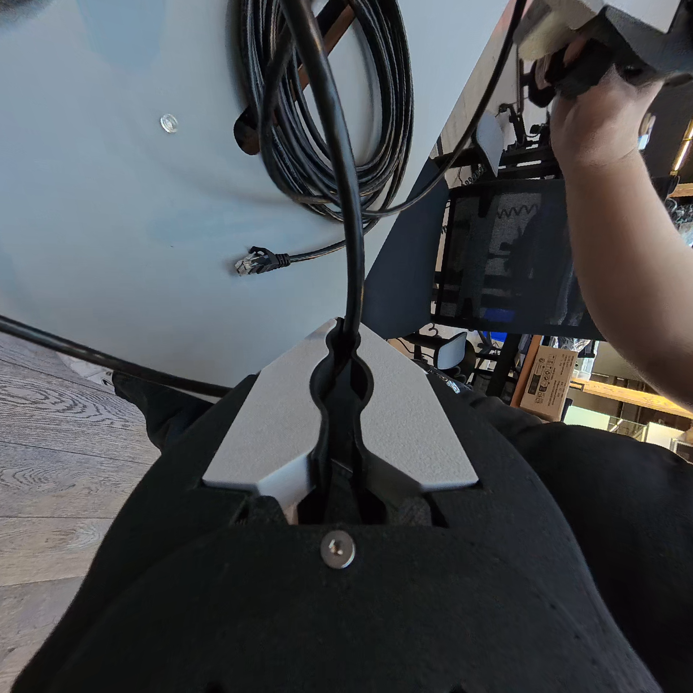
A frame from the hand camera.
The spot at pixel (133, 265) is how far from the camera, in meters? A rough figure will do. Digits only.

0.16

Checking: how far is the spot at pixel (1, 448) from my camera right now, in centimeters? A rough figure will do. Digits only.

65

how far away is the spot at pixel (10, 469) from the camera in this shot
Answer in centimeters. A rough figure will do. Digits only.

67

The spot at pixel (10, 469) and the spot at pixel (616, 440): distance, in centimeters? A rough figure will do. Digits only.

111

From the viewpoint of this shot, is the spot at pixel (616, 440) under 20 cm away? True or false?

false

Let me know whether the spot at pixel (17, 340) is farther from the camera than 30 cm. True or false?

true

